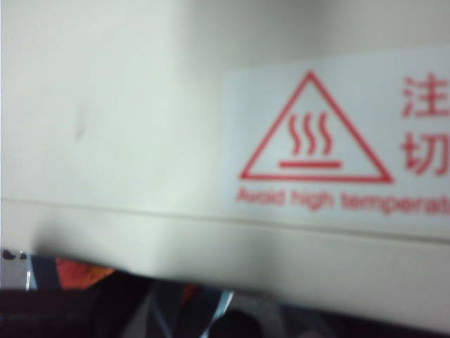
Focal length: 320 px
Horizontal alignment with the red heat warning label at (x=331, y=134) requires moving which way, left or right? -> right
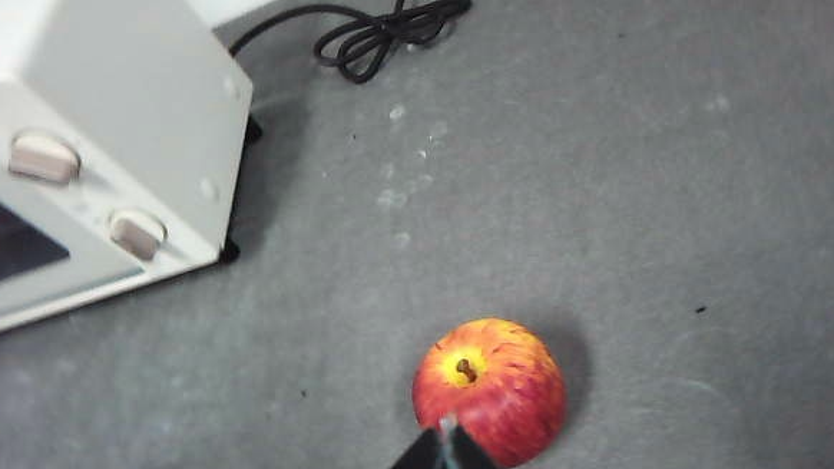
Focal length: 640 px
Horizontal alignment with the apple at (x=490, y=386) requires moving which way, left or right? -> right
